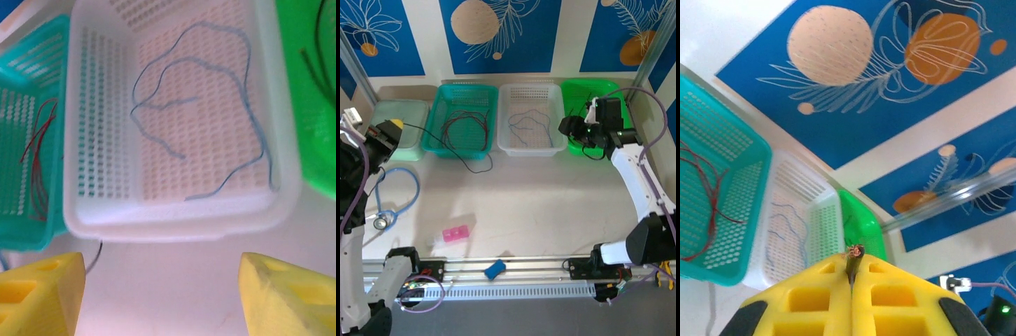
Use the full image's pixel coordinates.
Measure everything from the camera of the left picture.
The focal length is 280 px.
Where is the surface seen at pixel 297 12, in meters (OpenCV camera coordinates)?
(0.124, -0.150, 0.267)

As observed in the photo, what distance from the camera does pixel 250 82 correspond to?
33.1 cm

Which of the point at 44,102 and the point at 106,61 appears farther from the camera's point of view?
the point at 44,102

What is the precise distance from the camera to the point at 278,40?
0.219 m

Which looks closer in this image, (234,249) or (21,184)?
(234,249)

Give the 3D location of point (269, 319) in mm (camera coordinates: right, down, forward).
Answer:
(26, 39, 72)

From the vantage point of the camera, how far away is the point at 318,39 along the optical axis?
29.5 centimetres

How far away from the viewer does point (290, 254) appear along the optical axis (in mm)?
285

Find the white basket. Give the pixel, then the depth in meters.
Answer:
(174, 226), 0.246 meters

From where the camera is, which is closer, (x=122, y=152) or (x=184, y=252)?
(x=184, y=252)

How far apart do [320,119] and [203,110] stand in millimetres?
145

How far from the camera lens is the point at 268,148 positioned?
1.004 feet

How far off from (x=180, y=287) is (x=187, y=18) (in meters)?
0.372

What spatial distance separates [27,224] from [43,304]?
0.506 metres

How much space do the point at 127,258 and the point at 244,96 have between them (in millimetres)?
272

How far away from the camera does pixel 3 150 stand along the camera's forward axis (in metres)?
0.528

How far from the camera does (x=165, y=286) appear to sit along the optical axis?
356mm

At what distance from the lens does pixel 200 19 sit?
1.269 feet
